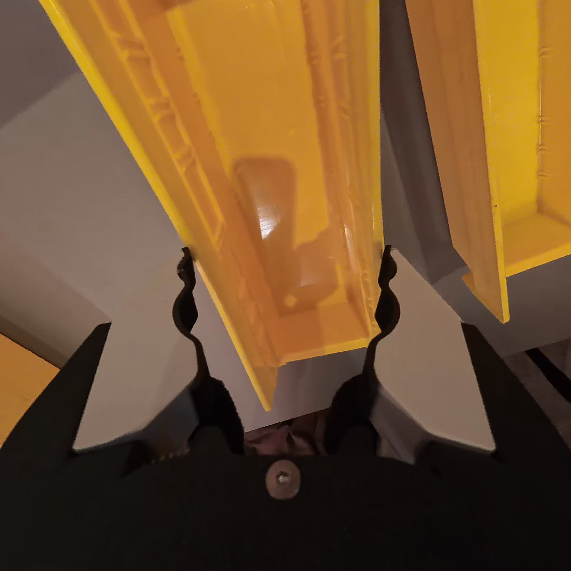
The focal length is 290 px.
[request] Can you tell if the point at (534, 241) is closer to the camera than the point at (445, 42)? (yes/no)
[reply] No.
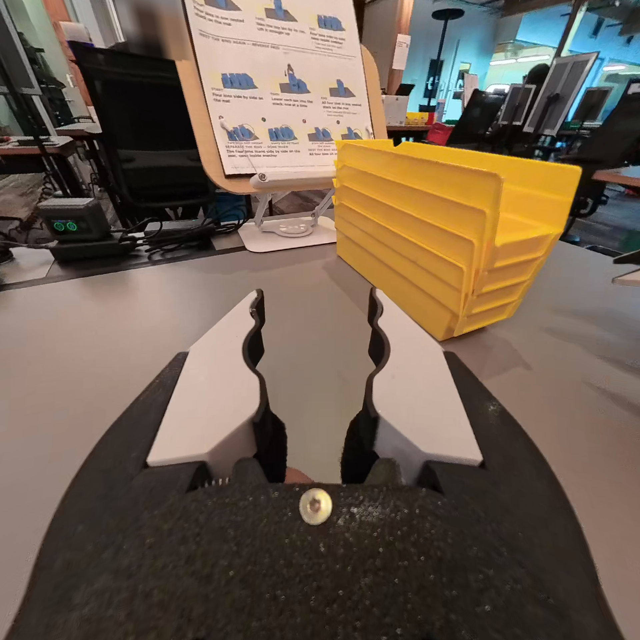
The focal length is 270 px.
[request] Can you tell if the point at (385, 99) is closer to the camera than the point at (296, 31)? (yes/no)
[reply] No.
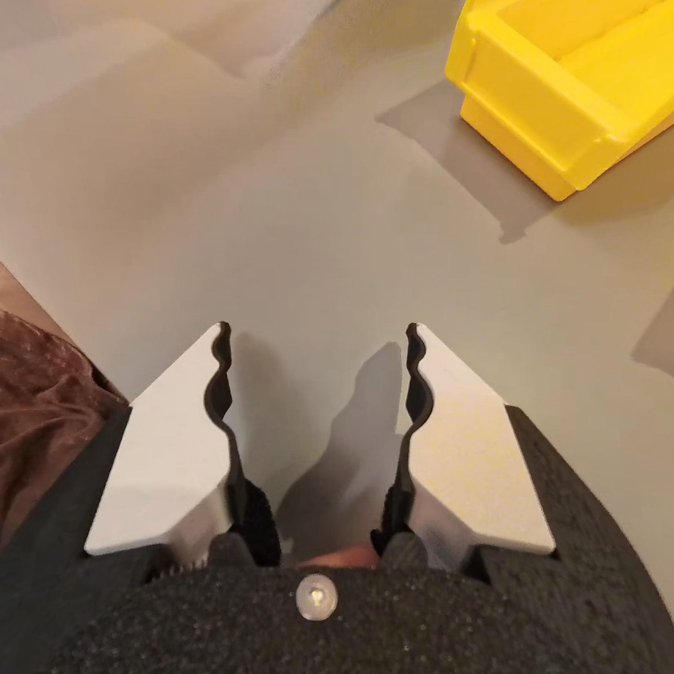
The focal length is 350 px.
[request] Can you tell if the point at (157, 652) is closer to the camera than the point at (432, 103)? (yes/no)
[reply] Yes.
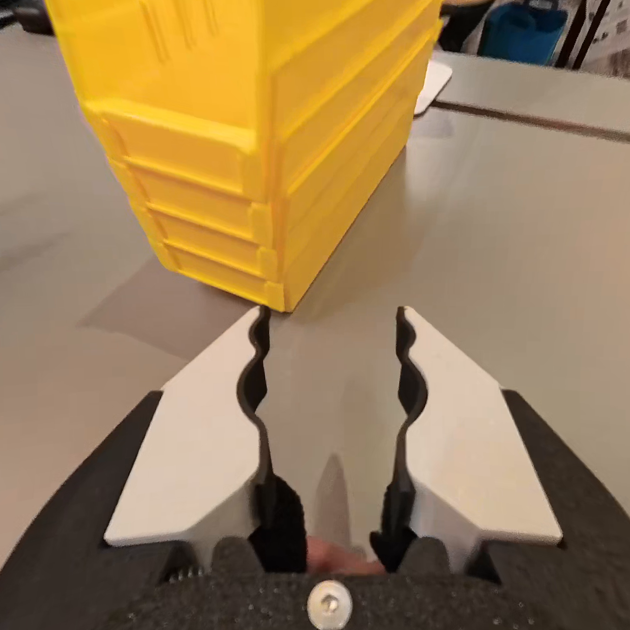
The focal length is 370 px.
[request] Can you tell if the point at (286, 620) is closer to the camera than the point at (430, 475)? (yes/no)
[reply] Yes.
